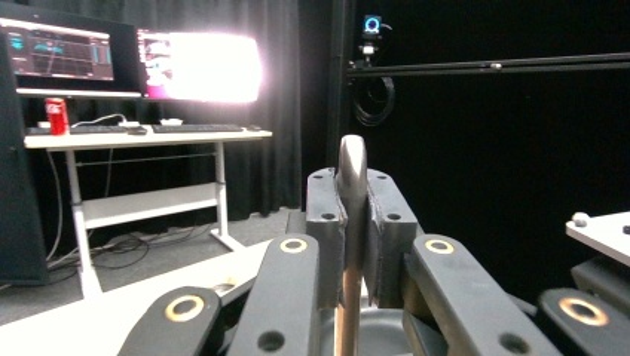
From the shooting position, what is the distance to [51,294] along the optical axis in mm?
1454

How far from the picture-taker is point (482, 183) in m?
1.17

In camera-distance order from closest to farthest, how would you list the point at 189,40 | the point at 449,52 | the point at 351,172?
the point at 351,172 → the point at 449,52 → the point at 189,40

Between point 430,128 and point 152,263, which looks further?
point 152,263

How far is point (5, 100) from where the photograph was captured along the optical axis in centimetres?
115.7

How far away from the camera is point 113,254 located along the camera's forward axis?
6.007ft

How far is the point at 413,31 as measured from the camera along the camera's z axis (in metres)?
1.32

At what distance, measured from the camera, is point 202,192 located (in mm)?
1969

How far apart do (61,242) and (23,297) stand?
307 mm

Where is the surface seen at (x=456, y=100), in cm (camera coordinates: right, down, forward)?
(52.8, -29.7, 120.4)

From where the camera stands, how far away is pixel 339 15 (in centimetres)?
142.3

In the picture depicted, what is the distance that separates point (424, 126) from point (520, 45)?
0.43 meters

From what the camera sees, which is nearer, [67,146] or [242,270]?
[242,270]

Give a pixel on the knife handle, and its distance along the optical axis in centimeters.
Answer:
(352,166), 9.2 centimeters

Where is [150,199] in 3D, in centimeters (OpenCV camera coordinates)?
(-90.8, 11.2, 176.5)

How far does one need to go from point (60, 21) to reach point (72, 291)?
1.20 meters

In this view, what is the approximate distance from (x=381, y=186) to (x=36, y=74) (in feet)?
5.80

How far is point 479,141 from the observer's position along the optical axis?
45.67 inches
